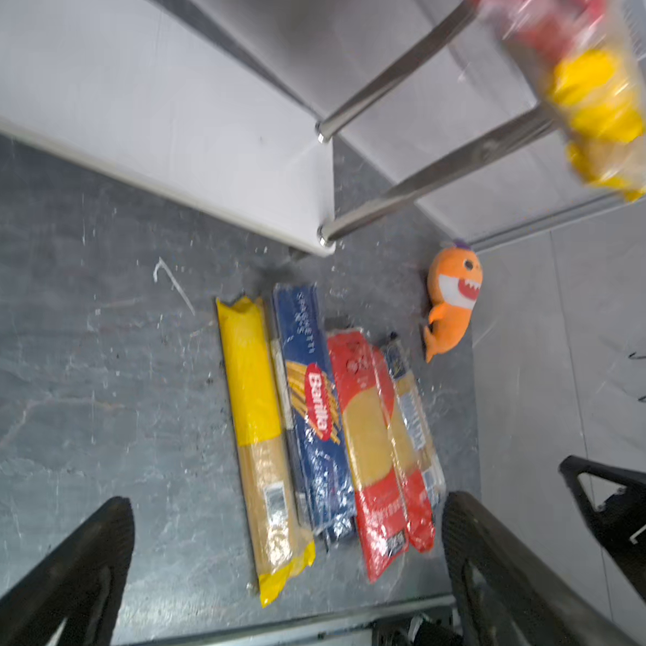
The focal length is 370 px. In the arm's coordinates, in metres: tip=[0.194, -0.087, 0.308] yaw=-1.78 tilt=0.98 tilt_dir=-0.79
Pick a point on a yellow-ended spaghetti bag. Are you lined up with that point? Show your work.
Yellow-ended spaghetti bag: at (281, 541)
Where the gripper would land if lowered vertically: (63, 457)
Offset right in the image ≈ 0.223 m
Offset up in the image ≈ -0.091 m
Image right, in the arm's axes = (cos(yaw), sin(yaw)) = (cos(-1.78), sin(-1.78)) = (-0.208, -0.978)
Image up, in the arm's axes = (-sin(yaw), cos(yaw)) = (0.978, -0.208)
Move = offset right × image right + offset up × image up = 0.223 × (-0.208, -0.978) + (-0.091) × (0.978, -0.208) = (-0.135, -0.199) m
Target = tip + move = (0.194, -0.087) + (-0.135, -0.199) = (0.059, -0.286) m
Length of the move = √((-0.135)² + (-0.199)²) = 0.240 m
Lined up (within 0.02 m)? 0.240 ≥ 0.02, so no
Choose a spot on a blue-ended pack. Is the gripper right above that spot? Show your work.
Blue-ended pack: at (318, 437)
Where the gripper would land if lowered vertically: (63, 457)
Offset right in the image ≈ 0.242 m
Offset up in the image ≈ 0.014 m
Image right, in the arm's axes = (cos(yaw), sin(yaw)) = (cos(-1.78), sin(-1.78)) = (-0.208, -0.978)
Image up, in the arm's axes = (-sin(yaw), cos(yaw)) = (0.978, -0.208)
Move = offset right × image right + offset up × image up = 0.242 × (-0.208, -0.978) + 0.014 × (0.978, -0.208) = (-0.037, -0.240) m
Target = tip + move = (0.194, -0.087) + (-0.037, -0.240) = (0.157, -0.327) m
Length of the move = √((-0.037)² + (-0.240)²) = 0.243 m
Lined up (within 0.02 m)? 0.243 ≥ 0.02, so no
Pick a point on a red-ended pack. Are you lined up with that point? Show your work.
Red-ended pack: at (380, 503)
Where the gripper would land if lowered vertically: (63, 457)
Offset right in the image ≈ 0.357 m
Offset up in the image ≈ -0.064 m
Image right, in the arm's axes = (cos(yaw), sin(yaw)) = (cos(-1.78), sin(-1.78)) = (-0.208, -0.978)
Image up, in the arm's axes = (-sin(yaw), cos(yaw)) = (0.978, -0.208)
Move = offset right × image right + offset up × image up = 0.357 × (-0.208, -0.978) + (-0.064) × (0.978, -0.208) = (-0.137, -0.336) m
Target = tip + move = (0.194, -0.087) + (-0.137, -0.336) = (0.057, -0.423) m
Length of the move = √((-0.137)² + (-0.336)²) = 0.363 m
Lined up (within 0.02 m)? 0.363 ≥ 0.02, so no
